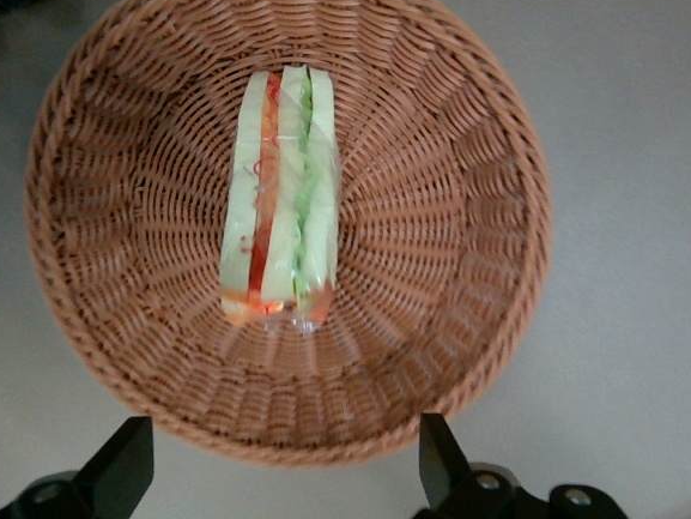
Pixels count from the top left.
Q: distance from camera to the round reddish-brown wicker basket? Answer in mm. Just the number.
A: 301
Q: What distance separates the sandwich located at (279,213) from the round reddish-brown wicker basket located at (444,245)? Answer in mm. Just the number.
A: 115
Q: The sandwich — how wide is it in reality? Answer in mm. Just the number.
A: 58
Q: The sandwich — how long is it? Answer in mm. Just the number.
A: 137
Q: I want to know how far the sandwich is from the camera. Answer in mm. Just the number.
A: 242
